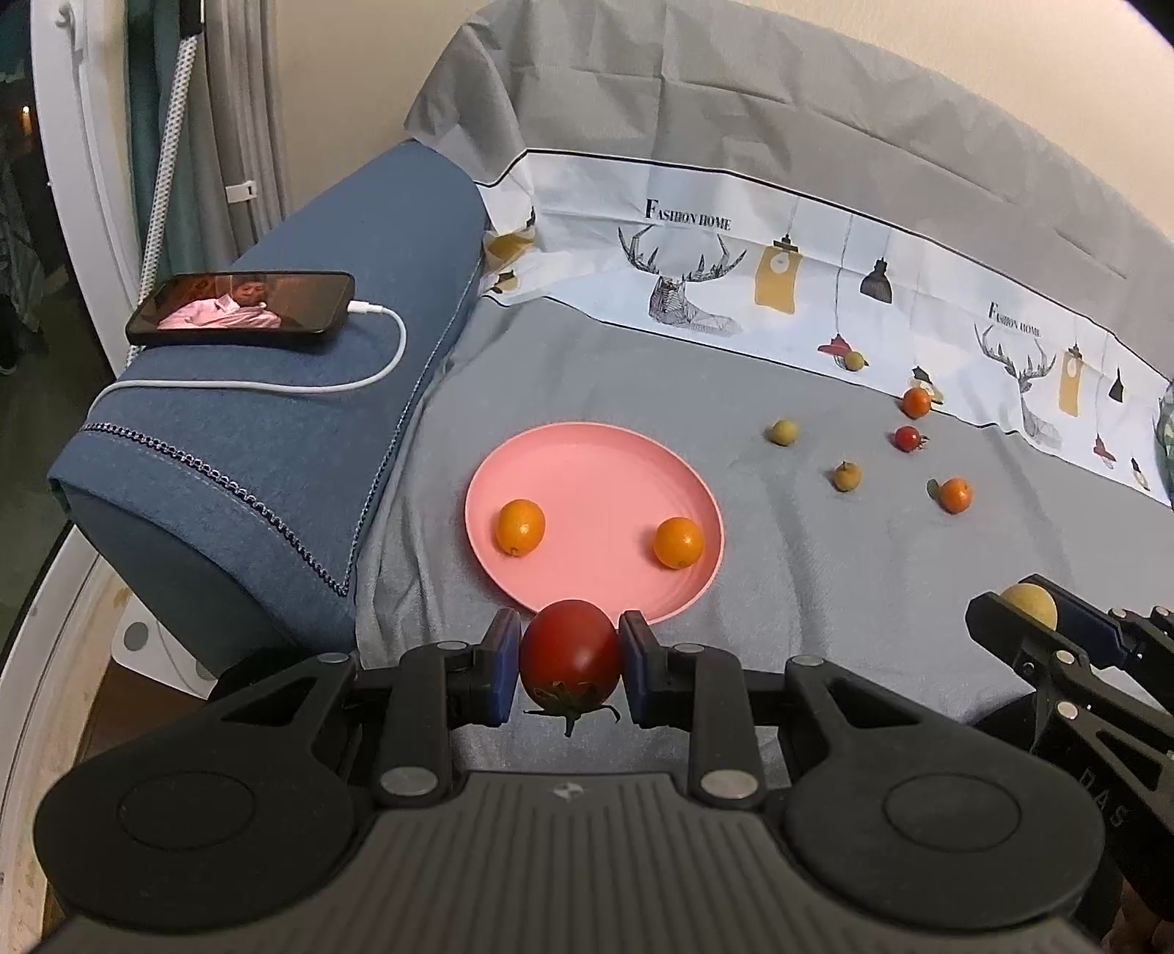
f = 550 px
estimated width of the orange at (519, 528):
3.6 cm
real distance the pink plate at (605, 485) to the red tomato at (569, 654):
32.8 cm
distant one of the red tomato at (569, 654), the orange at (519, 528):
The orange
